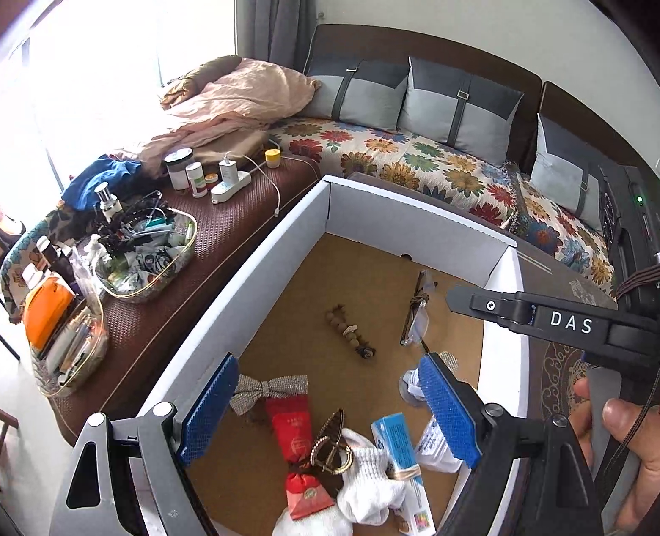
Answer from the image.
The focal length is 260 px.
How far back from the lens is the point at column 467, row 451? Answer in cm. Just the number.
6.2
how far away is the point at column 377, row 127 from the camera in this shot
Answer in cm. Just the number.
110.3
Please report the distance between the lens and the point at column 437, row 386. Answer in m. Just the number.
0.094
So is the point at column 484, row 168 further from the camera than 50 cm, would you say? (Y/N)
Y.
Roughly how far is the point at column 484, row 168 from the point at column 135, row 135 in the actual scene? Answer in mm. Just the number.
1420
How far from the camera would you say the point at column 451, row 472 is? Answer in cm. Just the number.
20.4
